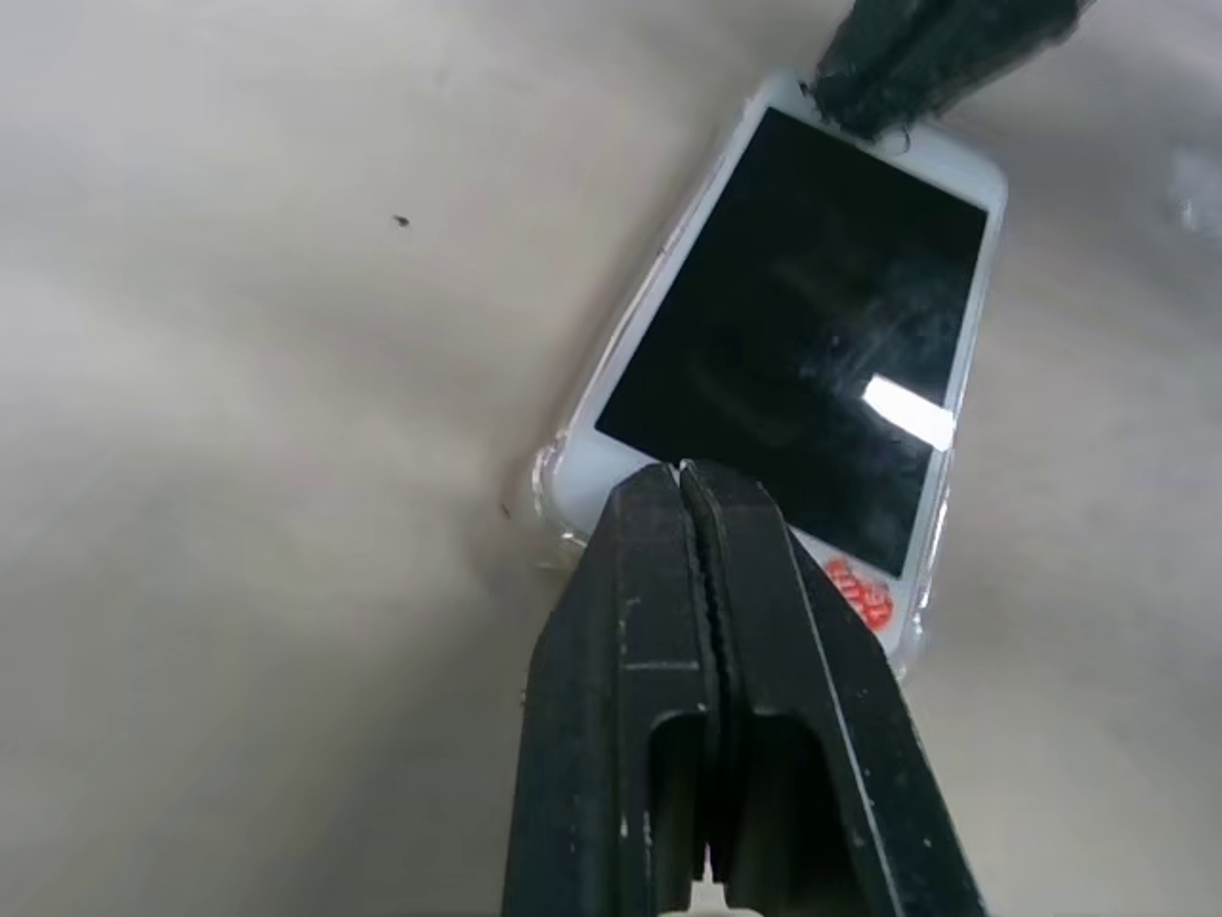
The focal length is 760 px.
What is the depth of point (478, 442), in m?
0.11
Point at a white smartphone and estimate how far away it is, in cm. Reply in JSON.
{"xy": [791, 344], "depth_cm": 12.4}
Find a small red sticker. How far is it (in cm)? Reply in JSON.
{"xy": [881, 606], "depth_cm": 10.7}
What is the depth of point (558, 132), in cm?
14.2
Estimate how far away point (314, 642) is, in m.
0.09
